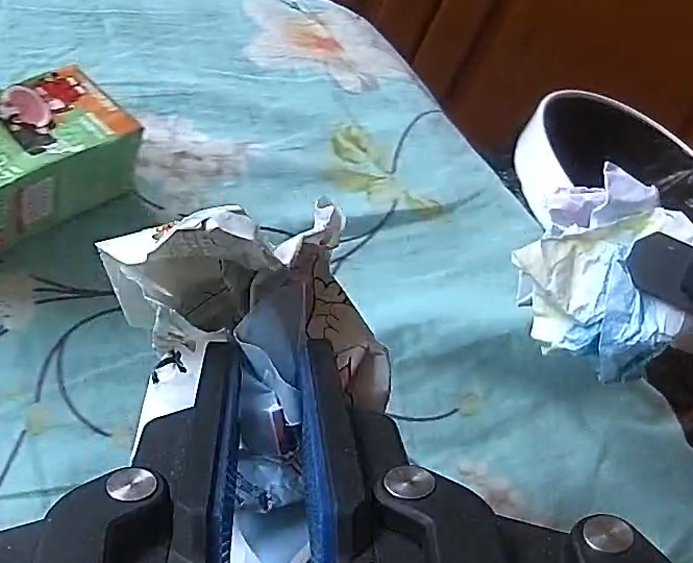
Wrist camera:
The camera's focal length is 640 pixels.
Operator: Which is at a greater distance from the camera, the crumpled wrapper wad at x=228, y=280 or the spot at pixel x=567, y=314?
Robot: The spot at pixel x=567, y=314.
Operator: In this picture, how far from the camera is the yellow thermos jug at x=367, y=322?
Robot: No yellow thermos jug visible.
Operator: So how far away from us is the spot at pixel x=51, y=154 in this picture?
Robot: 19.0 centimetres.
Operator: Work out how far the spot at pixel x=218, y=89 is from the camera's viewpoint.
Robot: 29.7 centimetres.
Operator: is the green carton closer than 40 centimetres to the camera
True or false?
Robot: True.
